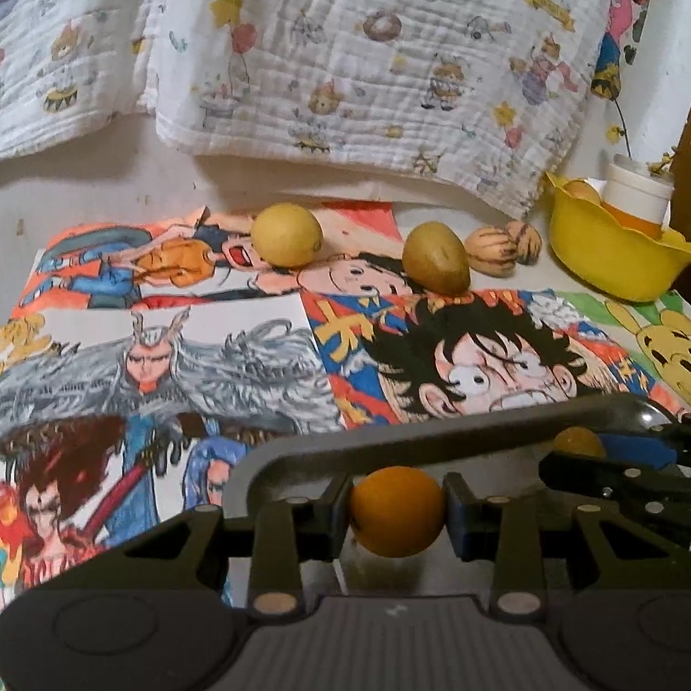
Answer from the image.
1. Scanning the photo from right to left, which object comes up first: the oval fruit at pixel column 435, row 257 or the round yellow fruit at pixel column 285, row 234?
the oval fruit
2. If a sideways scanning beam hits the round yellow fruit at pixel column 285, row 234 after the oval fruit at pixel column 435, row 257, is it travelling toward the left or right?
left
